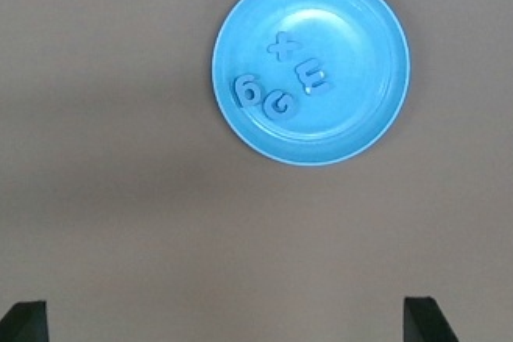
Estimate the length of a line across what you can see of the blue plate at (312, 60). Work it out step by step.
Actual size ≈ 19.7 cm
Edges: (212, 67), (409, 67)
Apparent size = 409 − 212 = 197 px
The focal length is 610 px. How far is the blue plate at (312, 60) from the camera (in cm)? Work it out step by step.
Depth = focal length × actual size / apparent size = 610 × 19.7 / 197 = 61.0 cm
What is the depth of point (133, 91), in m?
0.633
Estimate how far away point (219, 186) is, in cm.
65.3
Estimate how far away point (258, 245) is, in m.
0.666
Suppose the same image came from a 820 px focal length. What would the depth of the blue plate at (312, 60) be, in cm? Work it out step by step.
Depth = focal length × actual size / apparent size = 820 × 19.7 / 197 = 82.0 cm
